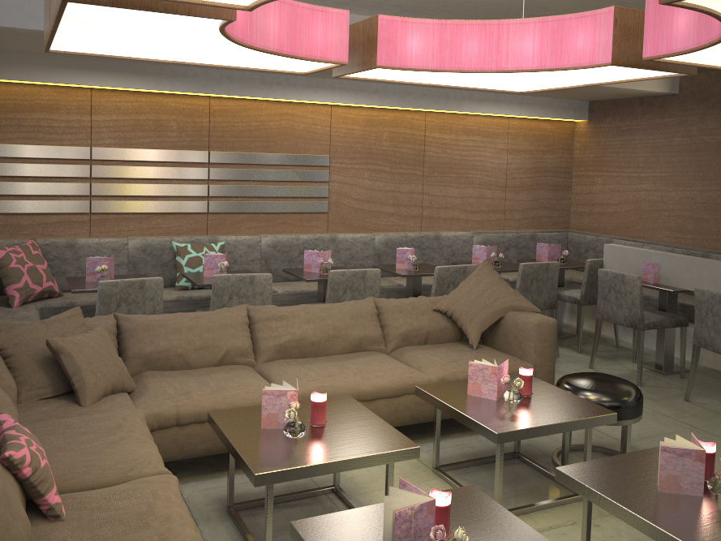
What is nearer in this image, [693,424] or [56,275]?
[693,424]

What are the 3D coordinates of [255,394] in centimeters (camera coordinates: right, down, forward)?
(-50, 58, 344)

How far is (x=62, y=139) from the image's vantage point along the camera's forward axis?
17.4 ft

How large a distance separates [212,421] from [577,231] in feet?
17.0

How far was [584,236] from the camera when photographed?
714 centimetres

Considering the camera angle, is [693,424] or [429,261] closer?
[693,424]

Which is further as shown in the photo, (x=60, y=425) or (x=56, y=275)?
(x=56, y=275)

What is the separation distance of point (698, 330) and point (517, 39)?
260 cm

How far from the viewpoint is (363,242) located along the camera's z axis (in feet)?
20.7

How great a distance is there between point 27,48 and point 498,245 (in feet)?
14.5

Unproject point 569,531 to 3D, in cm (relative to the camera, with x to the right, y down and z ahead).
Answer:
(86, 107, 306)

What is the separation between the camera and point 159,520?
88.5 inches

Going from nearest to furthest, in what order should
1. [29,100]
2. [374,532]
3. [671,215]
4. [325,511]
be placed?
1. [374,532]
2. [325,511]
3. [29,100]
4. [671,215]

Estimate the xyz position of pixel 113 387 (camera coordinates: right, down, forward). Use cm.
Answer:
(-112, 52, 331)

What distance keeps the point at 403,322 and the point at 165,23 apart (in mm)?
2506

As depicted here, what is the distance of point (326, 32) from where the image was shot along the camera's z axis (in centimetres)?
287

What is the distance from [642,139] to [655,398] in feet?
9.29

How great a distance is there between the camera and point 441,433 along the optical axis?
4081 mm

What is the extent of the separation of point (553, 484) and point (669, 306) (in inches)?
96.9

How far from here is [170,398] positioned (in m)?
3.32

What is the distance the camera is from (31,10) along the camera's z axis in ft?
12.9

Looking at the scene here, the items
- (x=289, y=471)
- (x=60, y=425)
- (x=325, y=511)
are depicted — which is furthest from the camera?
(x=325, y=511)

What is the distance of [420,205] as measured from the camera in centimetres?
673
